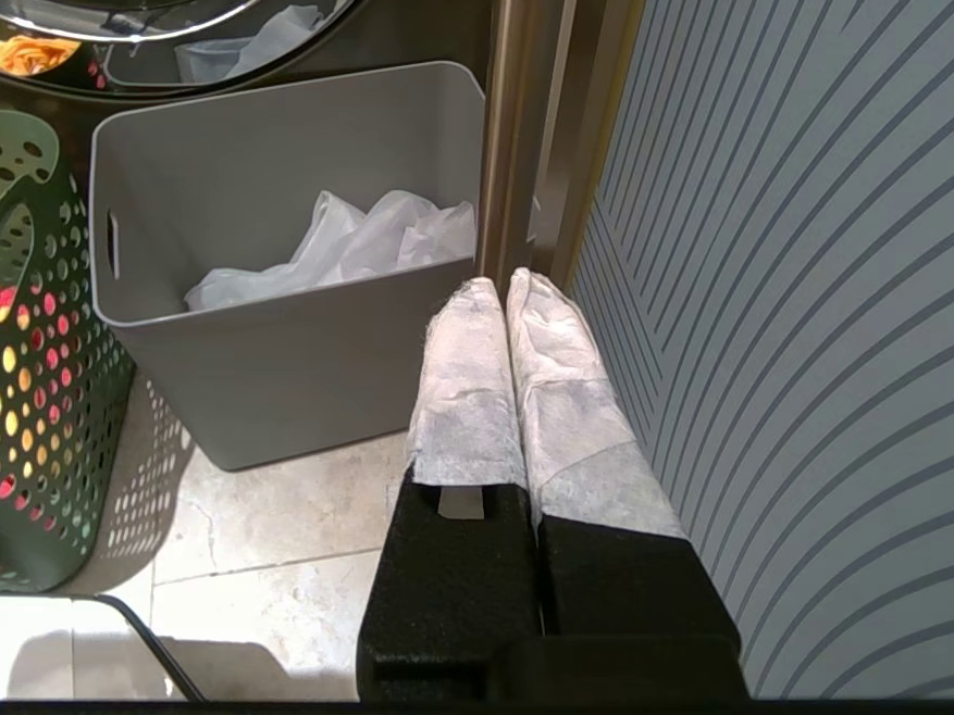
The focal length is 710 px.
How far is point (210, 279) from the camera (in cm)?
81.2
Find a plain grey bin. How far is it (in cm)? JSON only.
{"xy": [285, 374], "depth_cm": 62.4}
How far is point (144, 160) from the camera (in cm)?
69.0
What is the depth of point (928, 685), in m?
0.185
